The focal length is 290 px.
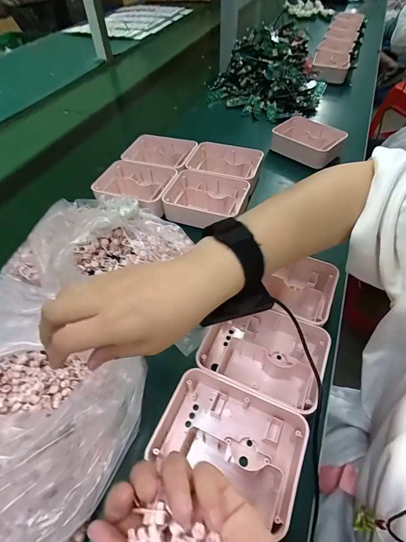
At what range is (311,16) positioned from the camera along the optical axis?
1148 mm

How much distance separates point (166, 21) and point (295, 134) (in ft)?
3.133

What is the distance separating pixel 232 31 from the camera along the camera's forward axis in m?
0.767

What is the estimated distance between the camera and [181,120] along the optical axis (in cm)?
74.8

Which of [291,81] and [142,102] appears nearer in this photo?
[291,81]

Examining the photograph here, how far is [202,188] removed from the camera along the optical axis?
1.713 ft

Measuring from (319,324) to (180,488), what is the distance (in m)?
0.233

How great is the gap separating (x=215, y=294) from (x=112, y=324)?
7.6 cm

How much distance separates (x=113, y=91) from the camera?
3.273 feet

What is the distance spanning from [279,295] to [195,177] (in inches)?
10.36

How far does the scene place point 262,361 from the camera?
1.120ft

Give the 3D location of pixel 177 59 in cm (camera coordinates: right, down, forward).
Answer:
(-8.0, -66.8, 92.8)

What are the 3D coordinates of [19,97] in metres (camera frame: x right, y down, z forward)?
(-0.551, -0.523, 0.882)

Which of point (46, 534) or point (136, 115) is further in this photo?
point (136, 115)

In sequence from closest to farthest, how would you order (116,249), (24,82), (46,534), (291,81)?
(46,534), (116,249), (291,81), (24,82)

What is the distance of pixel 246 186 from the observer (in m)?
0.494

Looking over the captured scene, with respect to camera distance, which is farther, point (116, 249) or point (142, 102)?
point (142, 102)

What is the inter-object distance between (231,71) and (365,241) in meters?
0.744

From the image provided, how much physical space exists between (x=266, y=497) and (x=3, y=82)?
1.137m

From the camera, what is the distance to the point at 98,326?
195mm

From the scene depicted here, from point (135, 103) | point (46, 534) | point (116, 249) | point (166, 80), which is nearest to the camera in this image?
point (46, 534)

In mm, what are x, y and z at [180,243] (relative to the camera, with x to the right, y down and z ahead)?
(-32, -39, 417)

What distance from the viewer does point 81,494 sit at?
0.728 ft
